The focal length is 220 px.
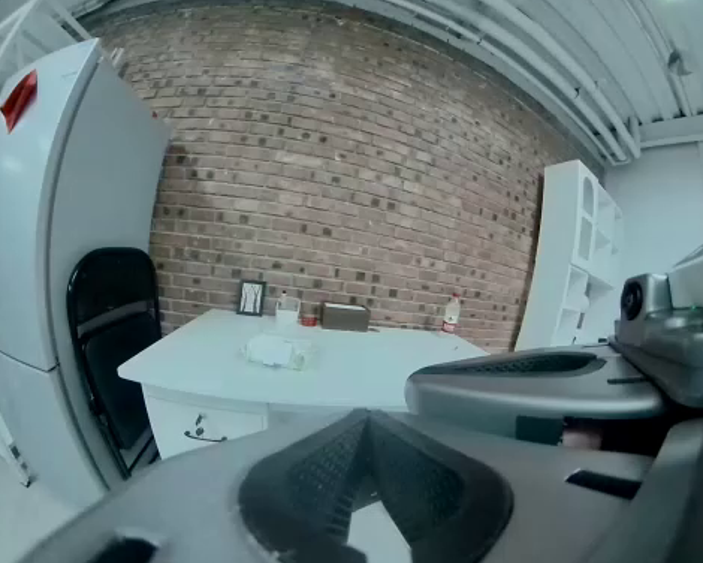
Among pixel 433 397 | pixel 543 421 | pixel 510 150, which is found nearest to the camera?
pixel 543 421

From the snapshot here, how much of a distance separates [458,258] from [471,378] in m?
1.204

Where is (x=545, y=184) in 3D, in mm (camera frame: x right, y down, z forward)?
(1279, -676, 1164)

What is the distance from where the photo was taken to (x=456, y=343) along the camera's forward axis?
954 millimetres

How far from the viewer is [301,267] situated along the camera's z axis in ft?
3.263

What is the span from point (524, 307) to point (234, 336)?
66.05 inches

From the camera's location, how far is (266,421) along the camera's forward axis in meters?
0.400

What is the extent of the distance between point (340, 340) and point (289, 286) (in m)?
0.357

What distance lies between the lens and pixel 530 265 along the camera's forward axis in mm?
1271

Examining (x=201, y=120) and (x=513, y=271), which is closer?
(x=201, y=120)

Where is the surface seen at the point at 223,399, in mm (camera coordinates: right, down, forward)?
(-260, 231, 388)

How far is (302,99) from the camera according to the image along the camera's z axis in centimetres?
90.7

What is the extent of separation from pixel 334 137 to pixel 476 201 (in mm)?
825

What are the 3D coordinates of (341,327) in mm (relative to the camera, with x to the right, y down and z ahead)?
(-41, 190, 925)

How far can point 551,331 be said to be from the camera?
101.2 cm

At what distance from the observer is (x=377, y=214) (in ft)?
3.400

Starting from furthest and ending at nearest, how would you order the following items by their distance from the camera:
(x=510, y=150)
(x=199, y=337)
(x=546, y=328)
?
(x=510, y=150), (x=546, y=328), (x=199, y=337)

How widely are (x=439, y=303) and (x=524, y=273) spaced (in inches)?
27.73

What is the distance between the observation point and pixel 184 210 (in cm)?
86.5

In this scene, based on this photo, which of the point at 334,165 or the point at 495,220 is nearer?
the point at 334,165

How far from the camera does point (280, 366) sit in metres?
0.547

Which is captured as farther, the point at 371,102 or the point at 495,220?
the point at 495,220

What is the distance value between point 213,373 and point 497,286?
4.743ft
